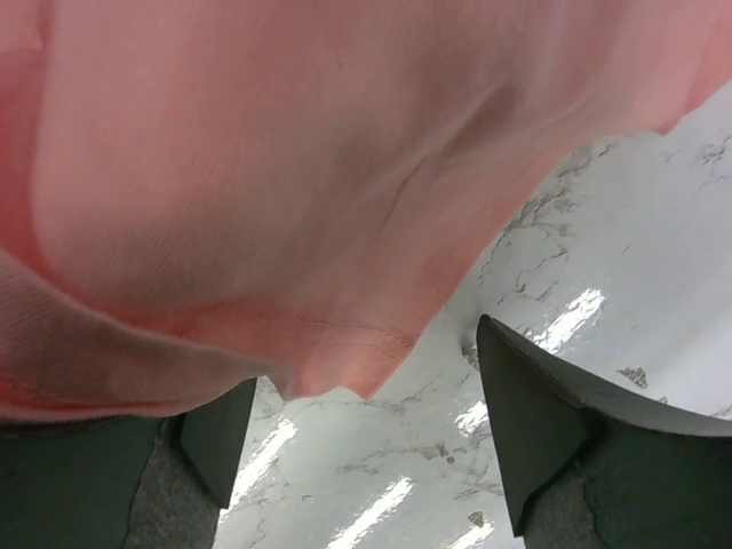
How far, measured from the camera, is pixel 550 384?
3.56 inches

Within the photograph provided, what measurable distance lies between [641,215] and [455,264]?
0.198 ft

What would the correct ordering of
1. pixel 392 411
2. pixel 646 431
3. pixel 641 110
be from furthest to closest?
pixel 392 411 → pixel 641 110 → pixel 646 431

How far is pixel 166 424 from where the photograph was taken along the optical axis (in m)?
0.081

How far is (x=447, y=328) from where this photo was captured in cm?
15.5

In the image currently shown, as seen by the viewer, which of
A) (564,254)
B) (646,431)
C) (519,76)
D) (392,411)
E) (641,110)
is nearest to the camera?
(646,431)

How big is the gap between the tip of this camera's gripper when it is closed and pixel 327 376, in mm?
21

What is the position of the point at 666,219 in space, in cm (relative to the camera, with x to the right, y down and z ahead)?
(9.3, -1.8, 14.1)

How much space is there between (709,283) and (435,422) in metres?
0.108

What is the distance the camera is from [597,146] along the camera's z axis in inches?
5.15

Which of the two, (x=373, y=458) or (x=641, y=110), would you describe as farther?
(x=373, y=458)

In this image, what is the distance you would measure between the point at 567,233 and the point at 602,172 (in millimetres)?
21

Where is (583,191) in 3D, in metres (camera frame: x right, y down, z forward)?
(0.065, -0.026, 0.136)

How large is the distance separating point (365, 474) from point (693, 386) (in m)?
0.132

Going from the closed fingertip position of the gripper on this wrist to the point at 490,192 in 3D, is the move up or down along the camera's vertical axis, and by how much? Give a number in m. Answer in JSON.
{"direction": "up", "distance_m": 0.043}

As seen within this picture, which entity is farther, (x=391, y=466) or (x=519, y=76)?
(x=391, y=466)

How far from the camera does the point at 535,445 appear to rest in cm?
9.7

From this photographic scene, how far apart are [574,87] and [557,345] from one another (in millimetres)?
90

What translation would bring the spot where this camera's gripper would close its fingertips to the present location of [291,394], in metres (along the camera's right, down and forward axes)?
(-0.026, 0.022, 0.005)

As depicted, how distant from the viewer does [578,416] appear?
77 millimetres

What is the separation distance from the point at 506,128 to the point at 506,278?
5.5cm

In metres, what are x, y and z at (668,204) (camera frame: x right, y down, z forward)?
(0.093, -0.023, 0.139)

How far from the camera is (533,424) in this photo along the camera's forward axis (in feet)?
0.324

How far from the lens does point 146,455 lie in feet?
0.244

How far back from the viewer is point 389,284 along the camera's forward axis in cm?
13.9

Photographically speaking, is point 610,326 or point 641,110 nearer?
point 641,110

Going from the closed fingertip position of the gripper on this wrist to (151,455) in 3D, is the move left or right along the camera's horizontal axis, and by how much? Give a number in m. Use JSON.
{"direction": "left", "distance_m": 0.036}
